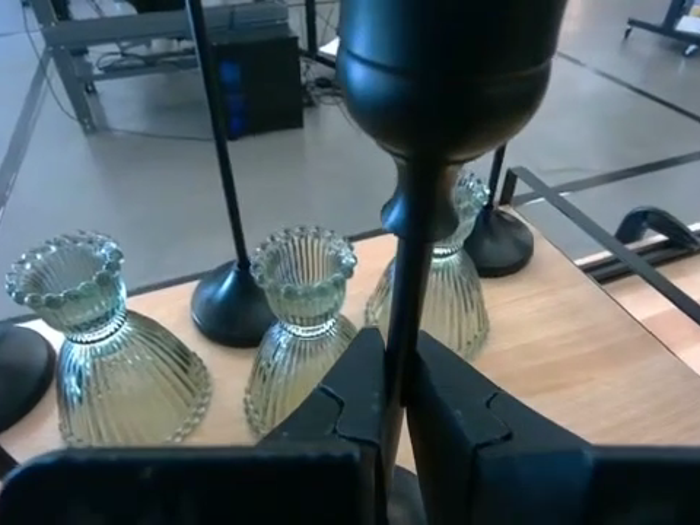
Q: Along the viewing direction, how far away is the spot at pixel [134, 394]?
A: 0.21 m
Q: What is the true 3D distance from the spot at pixel [244, 290] to the spot at pixel [2, 200]?
A: 2.45 m
Q: Which is closest to the camera between the spot at pixel [244, 290] and the spot at pixel [165, 247]?
A: The spot at pixel [244, 290]
Q: Depth comparison between the spot at pixel [465, 433] and the spot at pixel [355, 177]: which is farther?
A: The spot at pixel [355, 177]
Q: How far into the scene is the spot at pixel [546, 171], counting from the camera?
A: 2.30 m
Q: Depth reading at the spot at pixel [2, 200]?
A: 2.15 m
Q: Any idea how far the spot at pixel [465, 433] is from the spot at pixel [546, 171]?
A: 2.48 m
